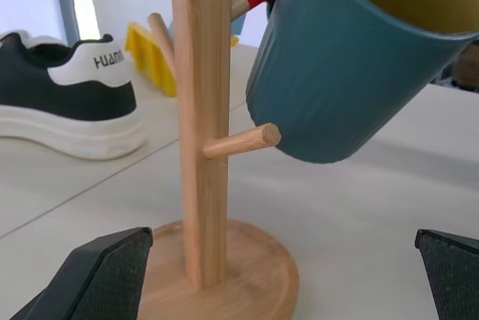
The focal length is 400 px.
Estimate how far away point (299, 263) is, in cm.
29.6
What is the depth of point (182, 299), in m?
0.247
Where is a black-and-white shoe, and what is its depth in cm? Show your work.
Position in the image: (34, 88)
Endpoints: (37, 142), (42, 36)
Size in the image = sqrt((42 - 37)^2 + (142 - 36)^2) = 106 px
Actual size: about 10.2 cm
Distance from the camera = focal length * actual size / size in the image = 400 * 10.2 / 106 = 38.5 cm
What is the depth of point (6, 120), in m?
0.393
